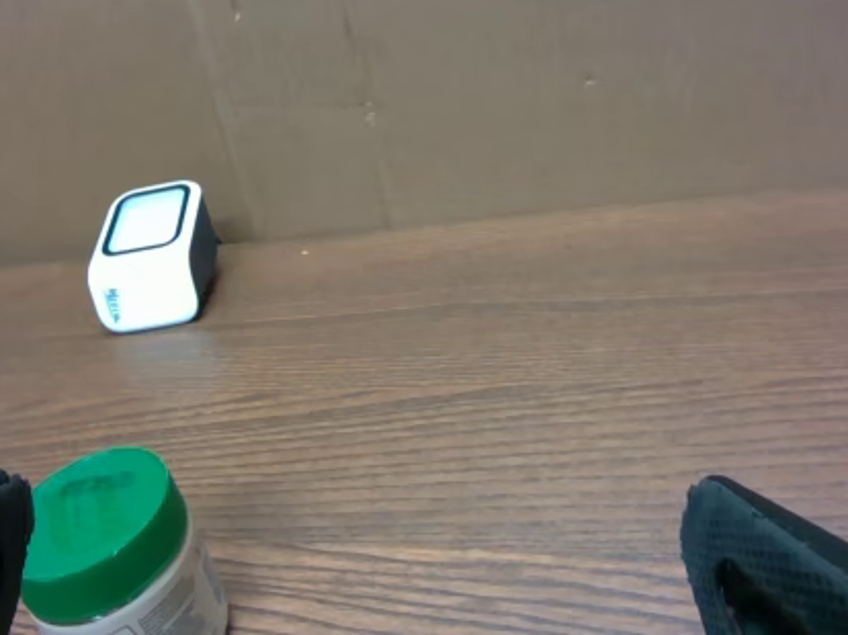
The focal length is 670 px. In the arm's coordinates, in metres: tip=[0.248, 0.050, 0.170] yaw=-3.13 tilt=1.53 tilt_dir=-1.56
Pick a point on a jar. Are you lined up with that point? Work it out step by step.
Jar: at (121, 580)
Going straight down, the gripper lands: below the picture
Offset right in the picture ≈ -0.113 m
Offset up in the picture ≈ 0.089 m
Picture right, in the arm's axes = (cos(yaw), sin(yaw)) = (cos(-3.13), sin(-3.13)) = (-1.000, -0.012)
Picture up, in the arm's axes = (-sin(yaw), cos(yaw)) = (0.012, -1.000)
Move = offset right × picture right + offset up × picture up = -0.113 × (-1.000, -0.012) + 0.089 × (0.012, -1.000) = (0.114, -0.088) m
Goal = tip + move = (0.248, 0.050) + (0.114, -0.088) = (0.362, -0.038) m
Length of the move = √(0.114² + (-0.088)²) = 0.144 m
Lined up (within 0.02 m)? 0.144 ≥ 0.02, so no
